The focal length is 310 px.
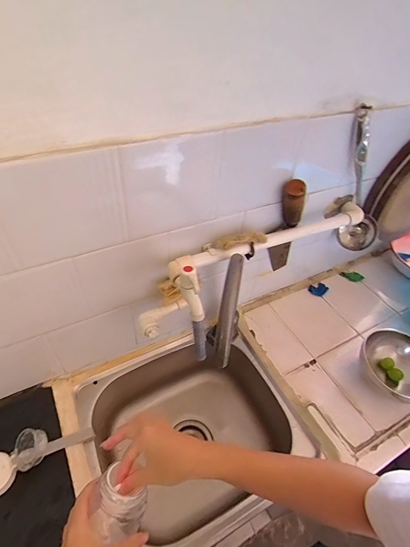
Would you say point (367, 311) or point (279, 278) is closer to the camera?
point (367, 311)

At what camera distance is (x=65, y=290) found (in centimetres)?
50.1

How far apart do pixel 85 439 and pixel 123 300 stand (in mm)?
279

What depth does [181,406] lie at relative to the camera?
81.5 cm

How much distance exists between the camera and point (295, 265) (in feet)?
3.04

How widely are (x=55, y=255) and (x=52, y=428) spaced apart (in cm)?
37.8

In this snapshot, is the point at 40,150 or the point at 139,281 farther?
the point at 139,281

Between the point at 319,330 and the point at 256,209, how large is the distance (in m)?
0.39

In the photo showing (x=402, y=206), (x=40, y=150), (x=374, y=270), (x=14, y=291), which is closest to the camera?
(x=40, y=150)

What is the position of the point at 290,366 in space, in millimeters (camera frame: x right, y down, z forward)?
(195, 213, 712)

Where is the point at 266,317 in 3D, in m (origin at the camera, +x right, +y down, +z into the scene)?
(0.158, 0.114, 0.799)

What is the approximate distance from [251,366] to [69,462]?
41.5 cm

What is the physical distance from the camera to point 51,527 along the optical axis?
0.50m

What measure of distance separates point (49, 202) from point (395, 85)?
0.70 metres

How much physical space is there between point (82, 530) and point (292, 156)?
0.59 meters

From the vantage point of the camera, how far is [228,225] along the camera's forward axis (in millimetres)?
581

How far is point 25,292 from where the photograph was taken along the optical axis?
1.540 feet

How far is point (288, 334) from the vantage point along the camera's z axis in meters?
0.78

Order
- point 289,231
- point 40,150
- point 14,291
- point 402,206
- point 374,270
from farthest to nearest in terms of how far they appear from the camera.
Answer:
1. point 374,270
2. point 402,206
3. point 289,231
4. point 14,291
5. point 40,150

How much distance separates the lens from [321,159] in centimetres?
69.8

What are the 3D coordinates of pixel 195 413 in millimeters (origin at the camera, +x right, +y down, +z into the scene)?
(-24, 364, 810)

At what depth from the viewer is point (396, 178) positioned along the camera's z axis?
0.70 m

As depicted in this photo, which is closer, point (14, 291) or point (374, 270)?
point (14, 291)
